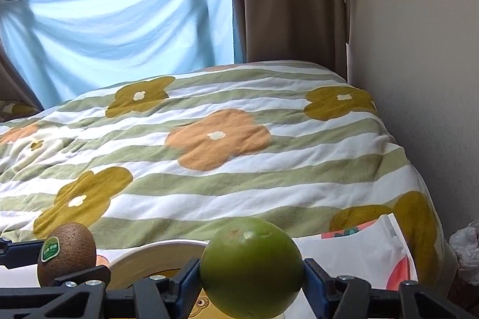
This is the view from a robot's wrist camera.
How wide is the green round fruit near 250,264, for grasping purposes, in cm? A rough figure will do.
5

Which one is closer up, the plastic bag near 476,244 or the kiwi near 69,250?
kiwi

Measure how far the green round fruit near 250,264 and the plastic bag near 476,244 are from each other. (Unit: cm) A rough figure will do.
72

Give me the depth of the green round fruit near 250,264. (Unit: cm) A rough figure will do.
12

